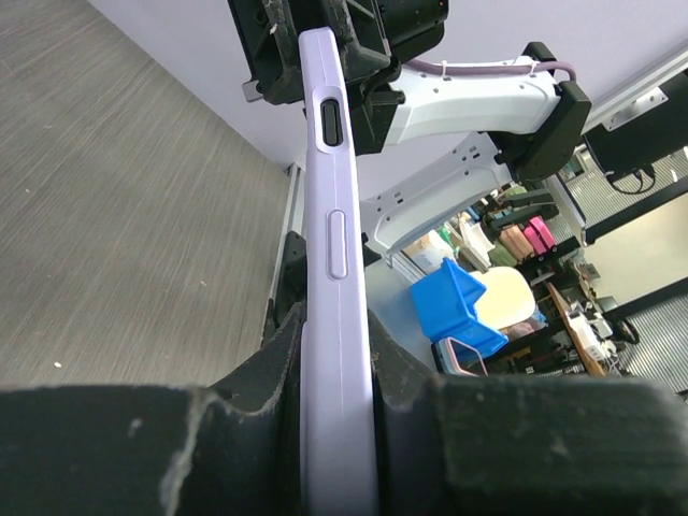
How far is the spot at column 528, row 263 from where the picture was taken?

approx. 457.4 centimetres

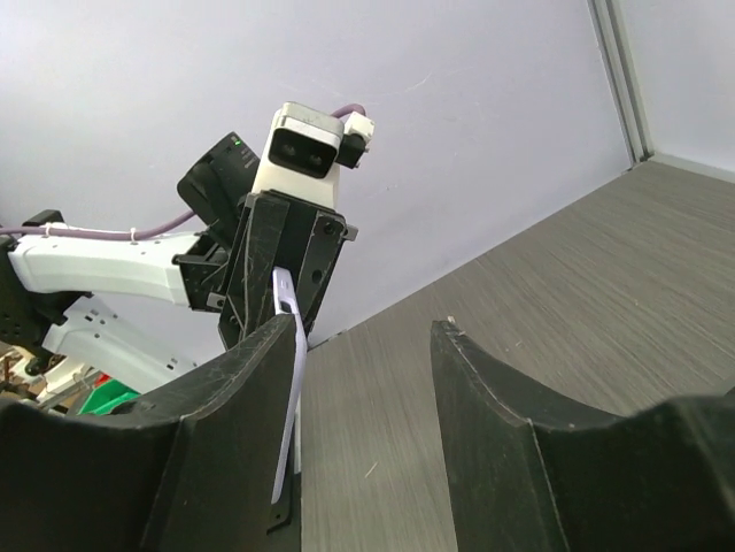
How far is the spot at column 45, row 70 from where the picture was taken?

approx. 65.0 centimetres

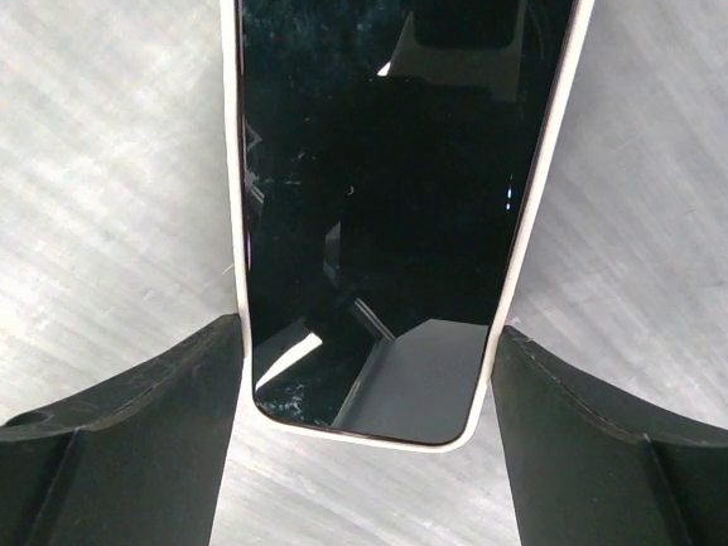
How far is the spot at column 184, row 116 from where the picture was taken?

approx. 12.4 centimetres

